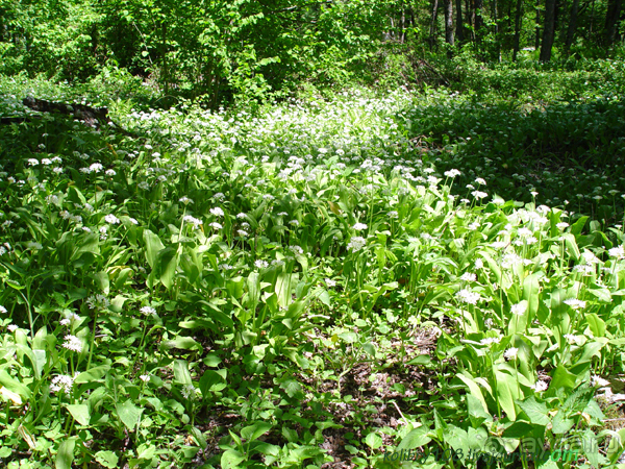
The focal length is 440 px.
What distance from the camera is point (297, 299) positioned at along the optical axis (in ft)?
8.20

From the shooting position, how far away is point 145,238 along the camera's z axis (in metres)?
2.70

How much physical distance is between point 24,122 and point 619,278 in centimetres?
599

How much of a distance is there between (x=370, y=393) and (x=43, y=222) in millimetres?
2557

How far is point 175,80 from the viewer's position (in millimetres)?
9688

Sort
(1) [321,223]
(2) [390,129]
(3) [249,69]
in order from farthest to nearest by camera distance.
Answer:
(3) [249,69] > (2) [390,129] > (1) [321,223]

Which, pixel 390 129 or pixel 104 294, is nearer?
pixel 104 294

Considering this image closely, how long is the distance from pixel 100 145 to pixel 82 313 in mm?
2993

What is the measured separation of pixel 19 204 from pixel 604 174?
6.29 m

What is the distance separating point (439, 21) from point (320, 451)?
144ft

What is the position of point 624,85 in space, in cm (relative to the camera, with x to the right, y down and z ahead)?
(711, -339, 995)

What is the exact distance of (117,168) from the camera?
13.7 ft

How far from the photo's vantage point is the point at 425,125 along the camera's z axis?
738 cm

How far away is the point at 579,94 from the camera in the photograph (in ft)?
32.8

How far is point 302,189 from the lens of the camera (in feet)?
13.8

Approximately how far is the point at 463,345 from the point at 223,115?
7.04 m

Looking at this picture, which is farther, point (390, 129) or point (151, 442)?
point (390, 129)

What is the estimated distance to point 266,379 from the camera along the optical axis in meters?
2.30

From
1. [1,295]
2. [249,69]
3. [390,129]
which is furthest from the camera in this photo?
[249,69]

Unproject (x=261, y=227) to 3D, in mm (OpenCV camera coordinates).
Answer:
(-398, -53, 3434)

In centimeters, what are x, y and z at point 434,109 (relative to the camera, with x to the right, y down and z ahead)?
(229, -233, 816)

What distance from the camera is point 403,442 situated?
1680mm

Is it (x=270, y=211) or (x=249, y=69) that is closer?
(x=270, y=211)
